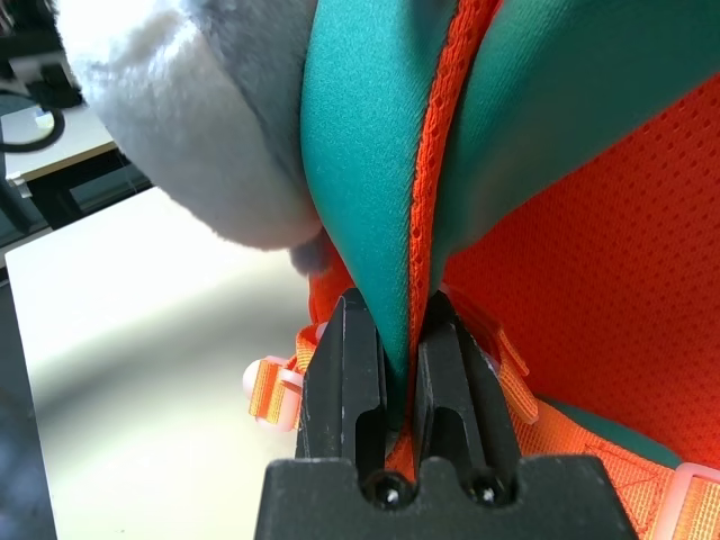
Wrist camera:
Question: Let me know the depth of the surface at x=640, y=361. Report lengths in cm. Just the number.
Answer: 15.4

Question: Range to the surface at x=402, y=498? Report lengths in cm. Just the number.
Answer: 6.3

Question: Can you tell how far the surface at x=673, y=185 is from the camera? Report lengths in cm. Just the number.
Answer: 12.7

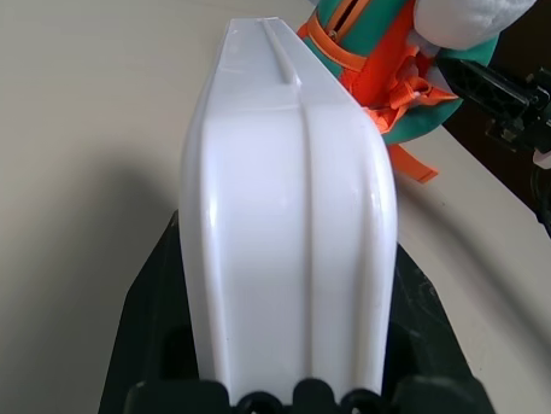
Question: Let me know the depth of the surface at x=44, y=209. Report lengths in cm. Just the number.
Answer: 23.7

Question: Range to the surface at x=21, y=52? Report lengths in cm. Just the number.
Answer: 30.8

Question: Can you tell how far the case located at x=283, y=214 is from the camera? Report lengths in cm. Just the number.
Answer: 6.8

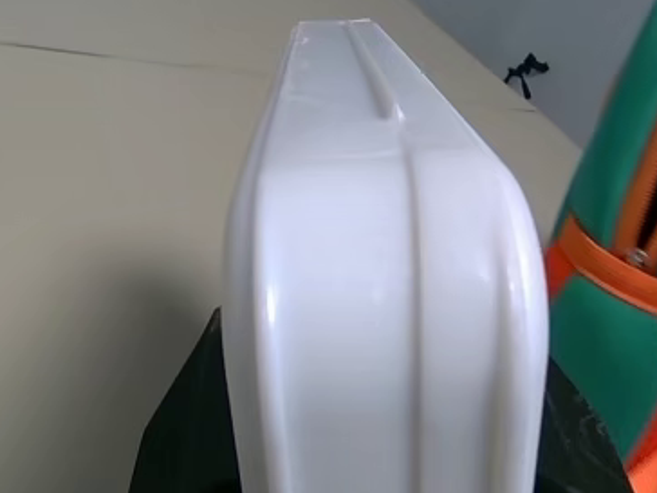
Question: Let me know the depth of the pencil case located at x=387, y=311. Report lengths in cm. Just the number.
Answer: 6.7

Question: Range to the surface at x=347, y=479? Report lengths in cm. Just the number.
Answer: 6.9

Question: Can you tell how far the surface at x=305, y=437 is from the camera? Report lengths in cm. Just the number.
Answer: 6.9

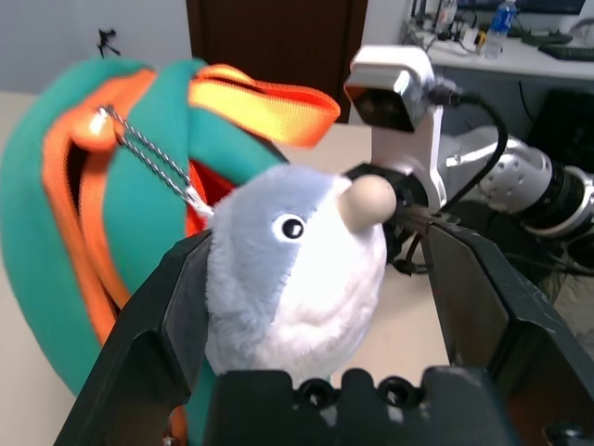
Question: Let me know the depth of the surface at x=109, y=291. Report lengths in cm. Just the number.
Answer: 13.5

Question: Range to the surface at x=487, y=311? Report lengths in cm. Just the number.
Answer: 8.4

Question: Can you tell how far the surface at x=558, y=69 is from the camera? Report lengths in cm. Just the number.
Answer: 130.3

